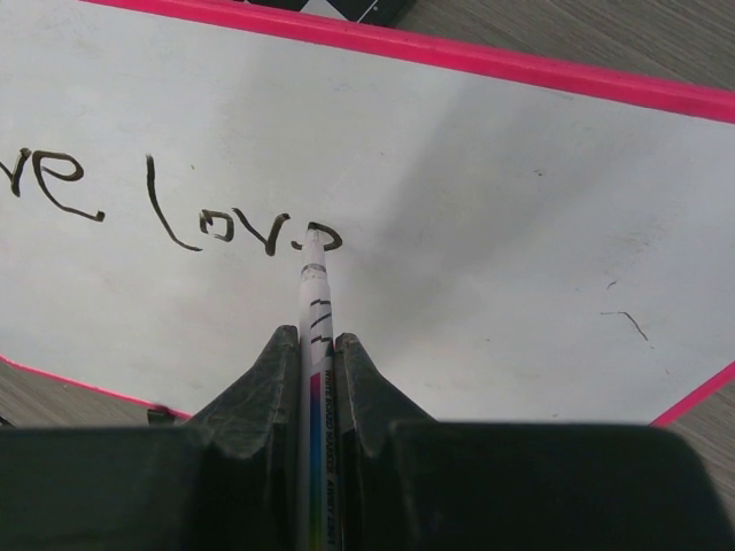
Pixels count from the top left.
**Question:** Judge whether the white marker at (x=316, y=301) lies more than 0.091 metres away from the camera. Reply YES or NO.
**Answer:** YES

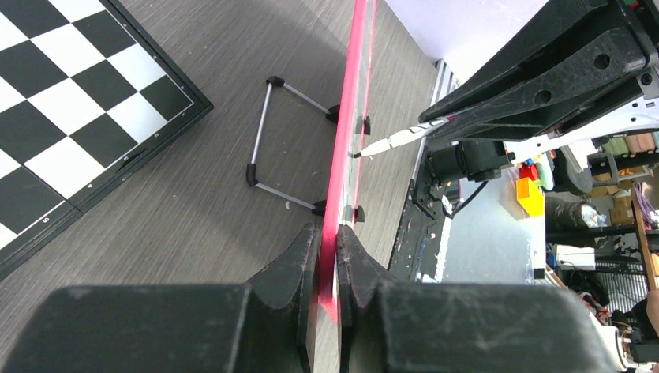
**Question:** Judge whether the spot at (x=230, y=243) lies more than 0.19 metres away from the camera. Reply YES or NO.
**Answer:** YES

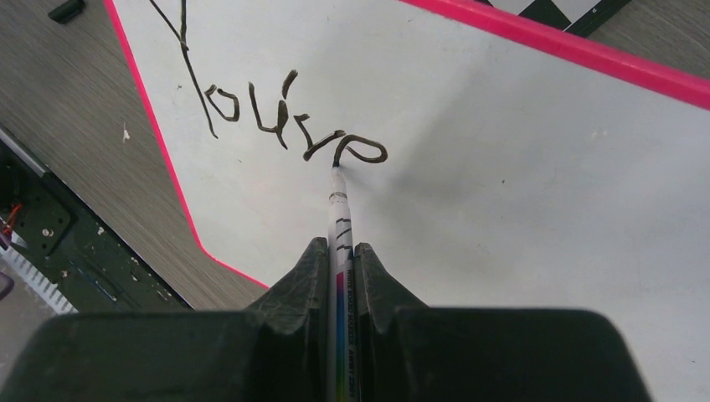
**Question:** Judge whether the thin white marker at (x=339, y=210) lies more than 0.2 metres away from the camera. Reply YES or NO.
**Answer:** NO

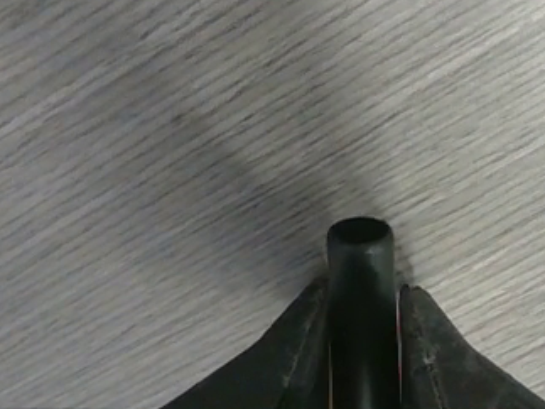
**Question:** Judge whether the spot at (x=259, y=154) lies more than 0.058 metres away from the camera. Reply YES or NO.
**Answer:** YES

